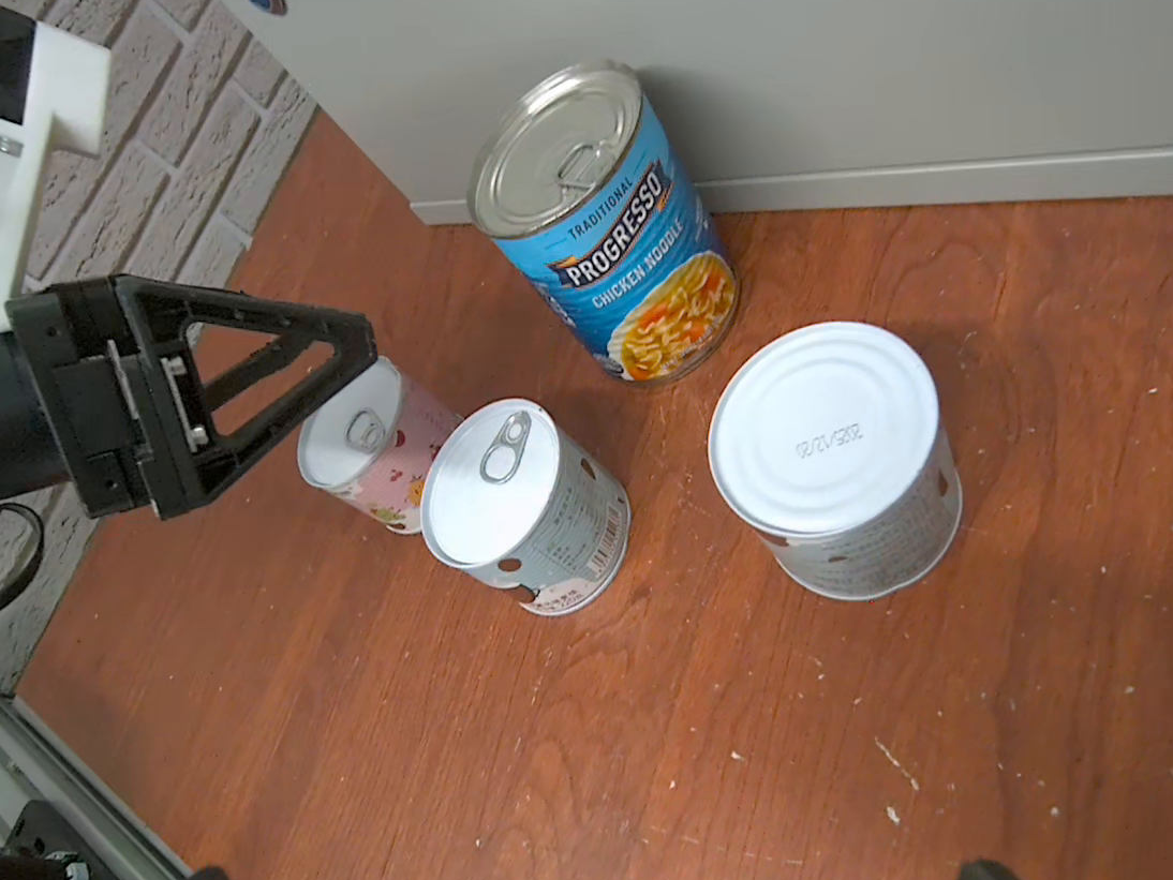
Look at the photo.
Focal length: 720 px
<question>Before I do anything, I need to know how wide the blue Progresso soup can at 588,206 is. Use meters.</question>
<answer>0.079 metres</answer>
<question>How far back from the lens is the white-topped can at 373,438? Use meters.</question>
<answer>0.371 metres</answer>
<question>Compute the depth of the blue Progresso soup can at 588,206 in camera coordinates. Use meters.</question>
<answer>0.276 metres</answer>
